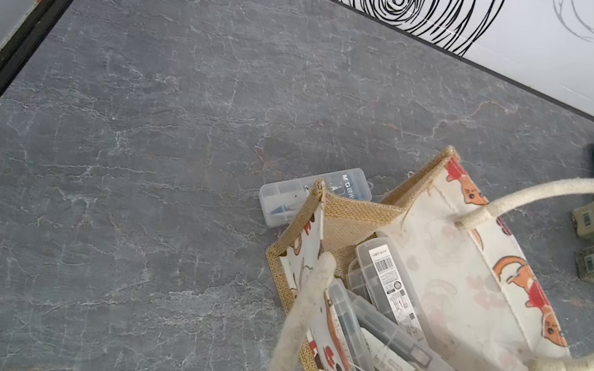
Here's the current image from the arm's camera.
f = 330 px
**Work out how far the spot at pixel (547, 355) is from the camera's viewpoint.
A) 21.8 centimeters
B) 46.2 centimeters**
A) 21.8 centimeters

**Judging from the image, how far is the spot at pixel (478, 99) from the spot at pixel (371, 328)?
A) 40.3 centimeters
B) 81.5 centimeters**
A) 40.3 centimeters

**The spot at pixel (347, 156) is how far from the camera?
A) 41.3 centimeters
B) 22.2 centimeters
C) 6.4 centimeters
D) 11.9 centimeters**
A) 41.3 centimeters

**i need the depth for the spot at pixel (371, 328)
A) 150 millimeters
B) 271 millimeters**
B) 271 millimeters

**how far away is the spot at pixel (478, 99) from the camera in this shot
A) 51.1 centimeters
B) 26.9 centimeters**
A) 51.1 centimeters

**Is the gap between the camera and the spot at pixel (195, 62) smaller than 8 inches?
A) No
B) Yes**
A) No

